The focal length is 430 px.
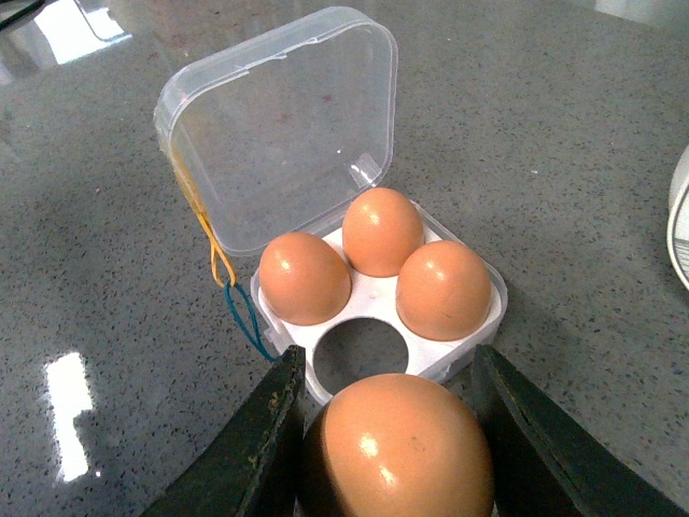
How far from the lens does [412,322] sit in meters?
0.186

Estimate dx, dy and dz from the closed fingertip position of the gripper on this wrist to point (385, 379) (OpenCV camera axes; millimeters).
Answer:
(1, 3, -7)

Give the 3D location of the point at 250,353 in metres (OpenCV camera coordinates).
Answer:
(-0.051, 0.048, 0.232)

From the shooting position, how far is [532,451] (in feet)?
0.227

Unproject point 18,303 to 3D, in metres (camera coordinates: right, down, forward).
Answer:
(-0.221, 0.026, 0.287)

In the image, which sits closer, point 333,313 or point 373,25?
point 373,25

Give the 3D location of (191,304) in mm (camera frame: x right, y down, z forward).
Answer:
(-94, 24, 262)

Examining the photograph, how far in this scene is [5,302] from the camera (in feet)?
0.951

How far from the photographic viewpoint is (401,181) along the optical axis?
30.6 cm

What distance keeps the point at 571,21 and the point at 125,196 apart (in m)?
0.450

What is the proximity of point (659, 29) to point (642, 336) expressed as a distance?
335 mm

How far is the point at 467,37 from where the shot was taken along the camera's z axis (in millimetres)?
438

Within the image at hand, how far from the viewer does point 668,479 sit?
16.6 centimetres

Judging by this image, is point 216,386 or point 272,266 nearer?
point 272,266

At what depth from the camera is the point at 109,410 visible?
0.737ft

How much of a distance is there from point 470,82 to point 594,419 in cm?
30.1

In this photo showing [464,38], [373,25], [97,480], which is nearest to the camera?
[373,25]

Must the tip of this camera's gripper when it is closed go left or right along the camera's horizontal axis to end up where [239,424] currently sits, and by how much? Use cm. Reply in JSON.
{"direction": "left", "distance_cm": 2.6}

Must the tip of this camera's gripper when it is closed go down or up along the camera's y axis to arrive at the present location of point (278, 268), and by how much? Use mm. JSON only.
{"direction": "up", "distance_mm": 21}

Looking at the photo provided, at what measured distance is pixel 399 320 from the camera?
0.646 ft

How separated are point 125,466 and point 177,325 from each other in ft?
0.257

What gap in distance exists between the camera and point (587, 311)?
216 mm

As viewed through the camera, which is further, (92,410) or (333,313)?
(92,410)

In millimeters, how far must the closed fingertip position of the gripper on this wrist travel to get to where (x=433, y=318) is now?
83

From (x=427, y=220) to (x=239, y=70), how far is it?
0.386ft

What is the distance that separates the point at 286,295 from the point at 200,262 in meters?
0.116

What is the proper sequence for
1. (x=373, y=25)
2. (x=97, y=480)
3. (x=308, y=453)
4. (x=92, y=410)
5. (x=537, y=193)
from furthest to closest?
(x=537, y=193), (x=92, y=410), (x=97, y=480), (x=373, y=25), (x=308, y=453)
